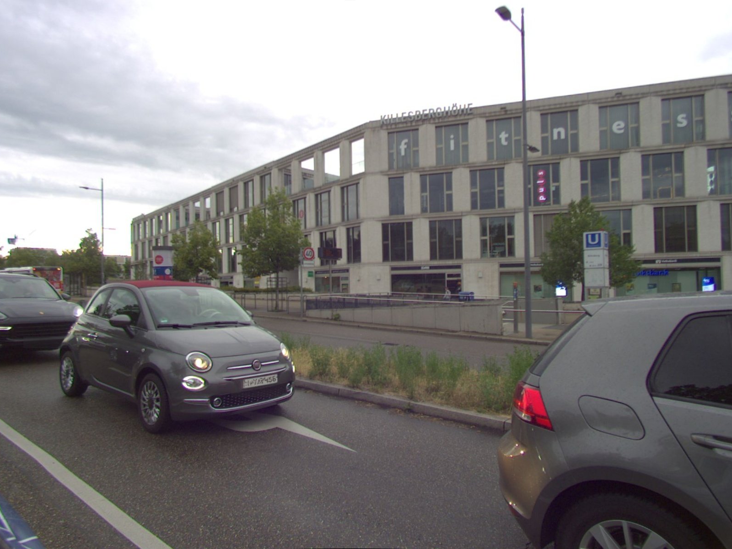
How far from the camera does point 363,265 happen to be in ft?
135

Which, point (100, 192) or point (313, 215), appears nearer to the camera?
point (100, 192)

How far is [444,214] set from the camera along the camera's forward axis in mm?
38808

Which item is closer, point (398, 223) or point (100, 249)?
point (398, 223)

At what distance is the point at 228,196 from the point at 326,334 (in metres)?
50.3

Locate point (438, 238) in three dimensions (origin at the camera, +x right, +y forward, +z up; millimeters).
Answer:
(6225, 39461, 3021)

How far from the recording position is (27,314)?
26.8 ft

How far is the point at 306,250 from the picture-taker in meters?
21.3

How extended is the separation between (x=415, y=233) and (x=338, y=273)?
875 cm

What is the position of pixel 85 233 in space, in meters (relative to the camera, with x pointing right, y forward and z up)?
(-27.83, 44.43, 3.99)

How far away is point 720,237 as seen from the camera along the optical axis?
110 ft

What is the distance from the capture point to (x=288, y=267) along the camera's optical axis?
25.5m

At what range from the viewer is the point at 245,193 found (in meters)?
58.6

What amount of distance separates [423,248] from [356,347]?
91.3 feet

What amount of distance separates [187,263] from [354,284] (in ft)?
55.3

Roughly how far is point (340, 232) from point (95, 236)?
24.7 metres

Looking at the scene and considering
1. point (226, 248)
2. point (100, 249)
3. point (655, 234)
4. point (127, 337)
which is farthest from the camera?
point (226, 248)

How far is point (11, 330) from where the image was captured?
796 cm

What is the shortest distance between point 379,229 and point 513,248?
11395 mm

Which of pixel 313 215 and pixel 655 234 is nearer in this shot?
pixel 655 234

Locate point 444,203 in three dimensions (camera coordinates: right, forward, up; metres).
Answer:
(6.66, 39.16, 5.90)

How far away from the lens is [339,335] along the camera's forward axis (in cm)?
1550

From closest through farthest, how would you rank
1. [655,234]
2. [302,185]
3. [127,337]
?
[127,337], [655,234], [302,185]
